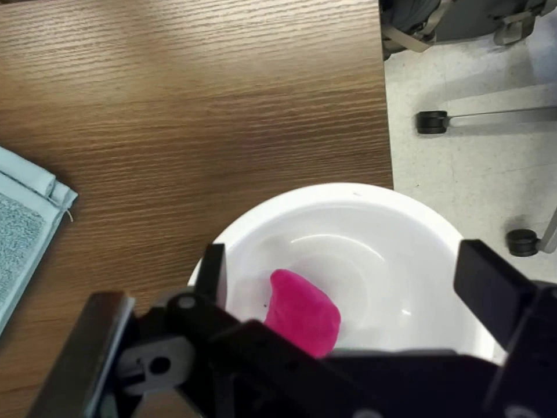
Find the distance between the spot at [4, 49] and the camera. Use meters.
Approx. 0.304 m.
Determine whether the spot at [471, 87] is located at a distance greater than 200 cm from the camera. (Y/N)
N.
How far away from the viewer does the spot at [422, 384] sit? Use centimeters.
Approx. 8.7 cm.
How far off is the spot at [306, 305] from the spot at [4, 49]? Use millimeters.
Approx. 285 mm.
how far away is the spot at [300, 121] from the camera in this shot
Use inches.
Approx. 12.8 in.
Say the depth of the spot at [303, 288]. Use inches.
Approx. 12.4 in.
